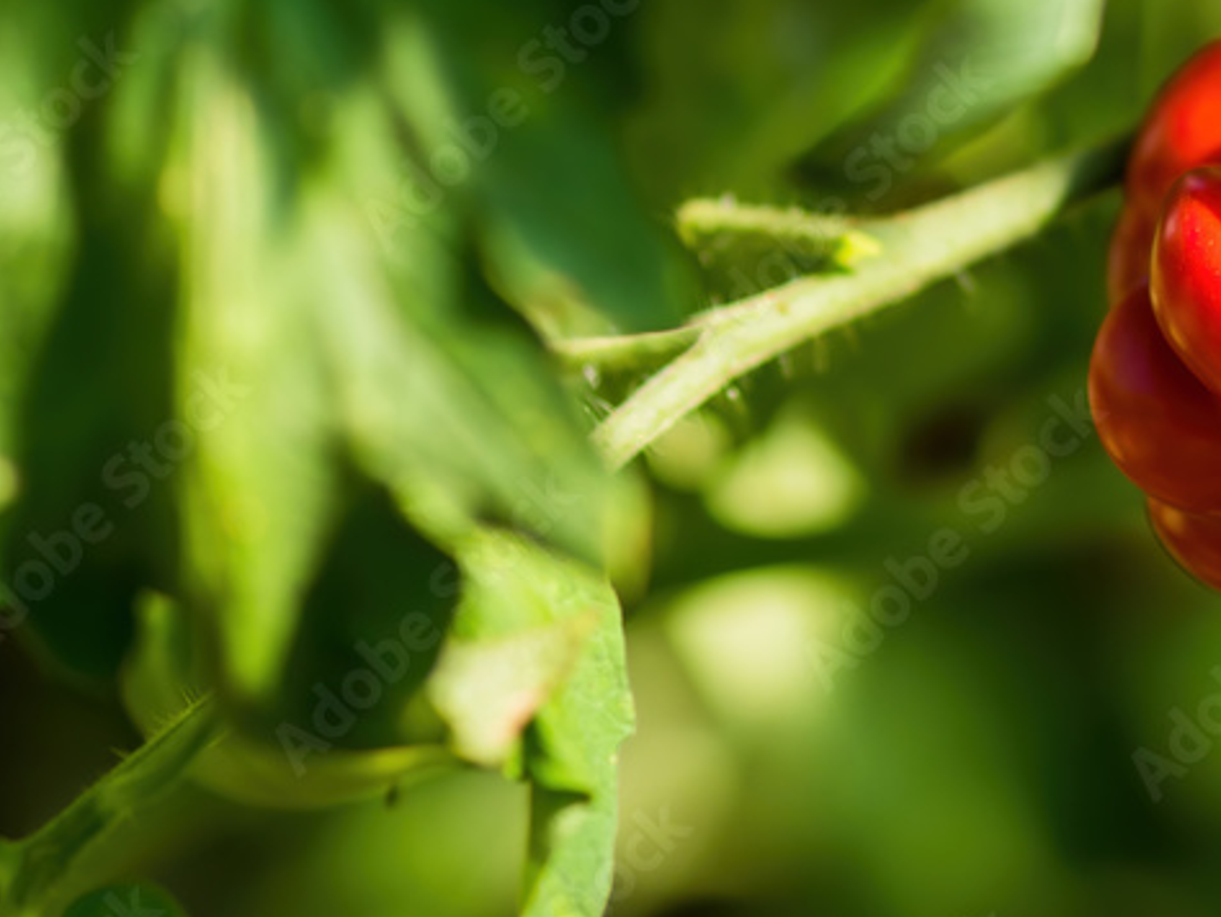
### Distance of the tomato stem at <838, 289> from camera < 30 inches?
yes

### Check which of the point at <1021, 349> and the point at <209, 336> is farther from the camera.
the point at <1021, 349>

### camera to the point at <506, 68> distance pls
17 inches

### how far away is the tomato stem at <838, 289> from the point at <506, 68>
3 inches

